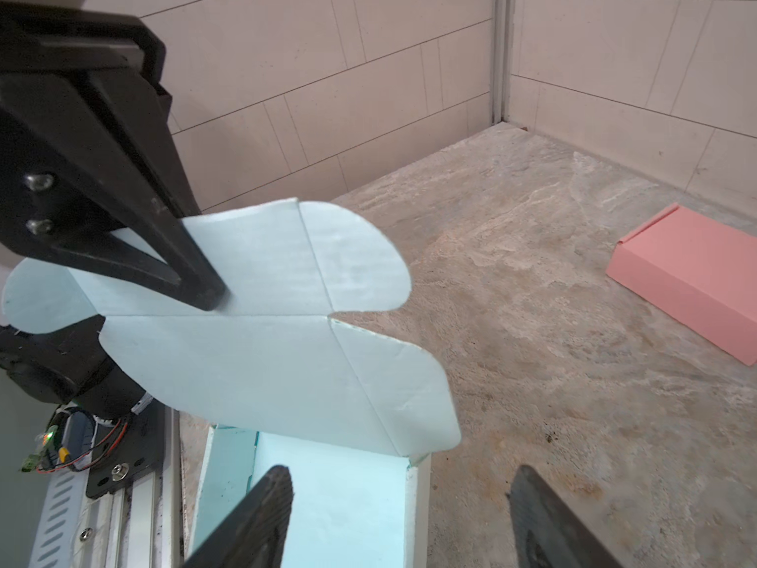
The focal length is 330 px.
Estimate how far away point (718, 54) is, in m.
0.411
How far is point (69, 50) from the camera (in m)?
0.107
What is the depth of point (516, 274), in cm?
43.0
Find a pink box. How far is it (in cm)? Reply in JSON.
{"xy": [735, 286], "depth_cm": 31.3}
